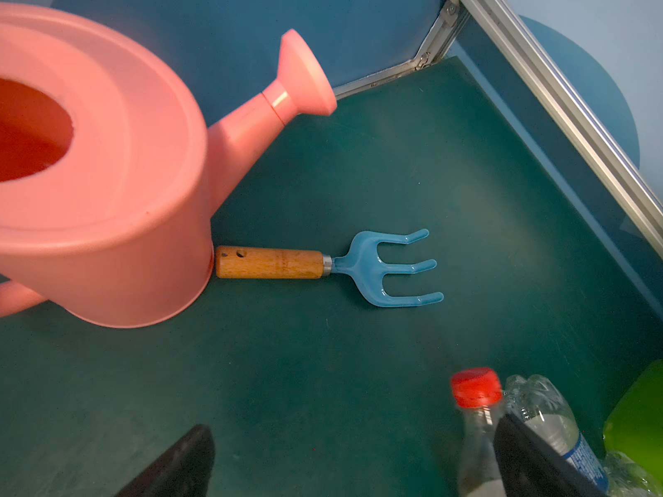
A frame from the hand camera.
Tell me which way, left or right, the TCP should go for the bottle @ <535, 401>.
right

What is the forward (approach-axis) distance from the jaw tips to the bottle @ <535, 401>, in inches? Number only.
3.9

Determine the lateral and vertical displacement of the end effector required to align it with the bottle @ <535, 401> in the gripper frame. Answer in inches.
right 6.2, down 4.3

